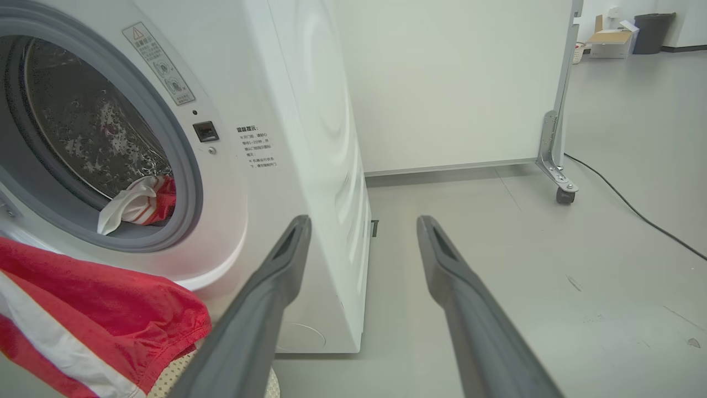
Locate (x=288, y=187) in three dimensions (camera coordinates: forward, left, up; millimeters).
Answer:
(273, 65, 11)

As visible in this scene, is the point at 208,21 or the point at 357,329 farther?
the point at 357,329

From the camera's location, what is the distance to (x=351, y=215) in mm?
488

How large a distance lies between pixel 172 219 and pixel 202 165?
98 mm

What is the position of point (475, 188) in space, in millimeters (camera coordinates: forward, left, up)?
(841, -379, 29)

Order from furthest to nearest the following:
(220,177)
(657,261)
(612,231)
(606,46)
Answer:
(606,46) > (612,231) > (657,261) > (220,177)

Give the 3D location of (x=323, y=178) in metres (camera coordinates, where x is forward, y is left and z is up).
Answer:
(0.340, 0.037, 0.024)

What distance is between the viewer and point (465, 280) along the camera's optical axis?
74mm

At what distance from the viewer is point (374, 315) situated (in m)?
0.535

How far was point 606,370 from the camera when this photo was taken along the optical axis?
38.6cm

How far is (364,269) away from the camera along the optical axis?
1.893 ft

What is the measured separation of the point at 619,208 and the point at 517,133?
0.311 m

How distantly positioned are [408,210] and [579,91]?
4.413ft

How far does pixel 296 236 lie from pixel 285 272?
0.015 metres

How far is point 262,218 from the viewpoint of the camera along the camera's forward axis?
29.7 centimetres

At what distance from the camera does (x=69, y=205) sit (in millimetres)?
367

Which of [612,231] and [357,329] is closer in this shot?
[357,329]

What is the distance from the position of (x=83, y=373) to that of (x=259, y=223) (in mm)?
189

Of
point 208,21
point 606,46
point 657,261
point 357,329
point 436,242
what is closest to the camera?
point 436,242

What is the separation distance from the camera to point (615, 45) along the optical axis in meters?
1.960

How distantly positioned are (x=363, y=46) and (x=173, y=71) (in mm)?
564

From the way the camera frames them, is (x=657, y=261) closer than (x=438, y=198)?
Yes

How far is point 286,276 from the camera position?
7.6 cm
